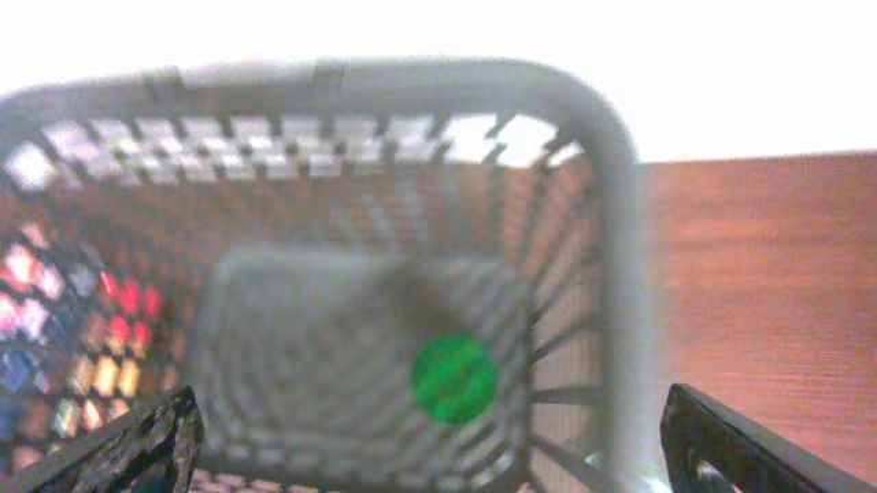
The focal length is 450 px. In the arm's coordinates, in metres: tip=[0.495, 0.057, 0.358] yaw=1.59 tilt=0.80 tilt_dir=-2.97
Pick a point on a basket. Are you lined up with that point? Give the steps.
Basket: pixel (370, 214)
Going straight down, the gripper lands at: (487, 411)
Offset right in the image ≈ -0.099 m
Offset up in the image ≈ 0.165 m
Image right, in the arm's axes = (cos(yaw), sin(yaw)) = (cos(1.59), sin(1.59)) = (-0.019, 1.000)
Image up, in the arm's axes = (-sin(yaw), cos(yaw)) = (-1.000, -0.019)
Move = offset right × image right + offset up × image up = -0.099 × (-0.019, 1.000) + 0.165 × (-1.000, -0.019) = (-0.163, -0.102) m
New position = tip + move = (0.495, 0.057) + (-0.163, -0.102) = (0.332, -0.045) m
Distance to move = √((-0.163)² + (-0.102)²) = 0.192 m
Lined up (within 0.02 m)? 0.192 ≥ 0.02, so no
